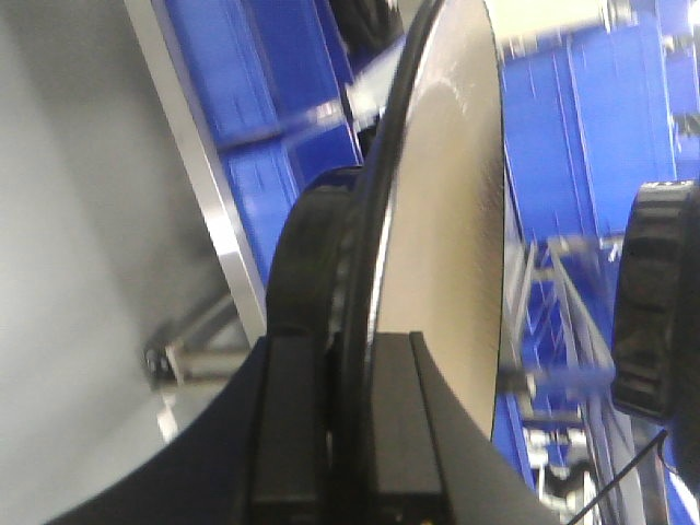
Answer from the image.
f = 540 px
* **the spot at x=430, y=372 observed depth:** 10.0 cm
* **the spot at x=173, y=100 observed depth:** 98.5 cm
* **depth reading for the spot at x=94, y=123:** 128.3 cm
